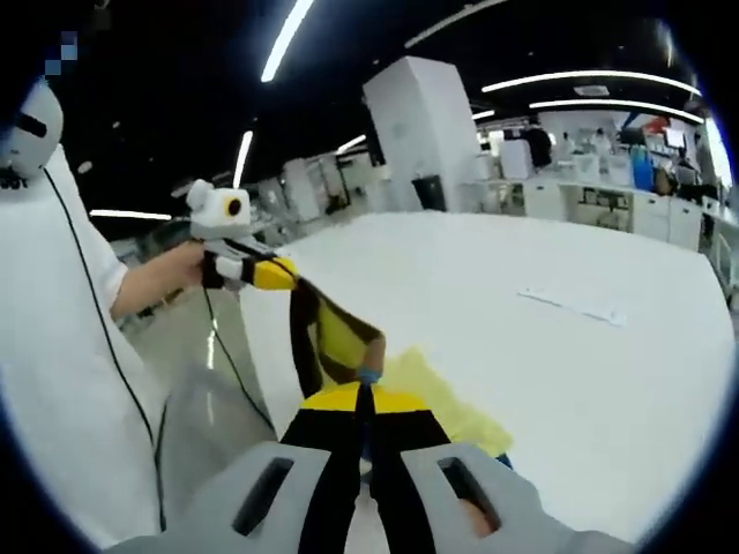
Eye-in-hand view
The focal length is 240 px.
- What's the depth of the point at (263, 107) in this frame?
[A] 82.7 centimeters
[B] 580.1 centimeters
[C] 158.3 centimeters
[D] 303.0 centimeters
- D
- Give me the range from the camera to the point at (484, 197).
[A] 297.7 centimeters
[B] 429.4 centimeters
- A
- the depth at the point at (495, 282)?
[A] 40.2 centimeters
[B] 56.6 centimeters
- B
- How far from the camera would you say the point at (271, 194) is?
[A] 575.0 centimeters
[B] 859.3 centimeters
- A
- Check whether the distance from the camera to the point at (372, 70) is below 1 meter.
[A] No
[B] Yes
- A
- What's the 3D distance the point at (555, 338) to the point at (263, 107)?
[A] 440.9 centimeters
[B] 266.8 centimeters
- A
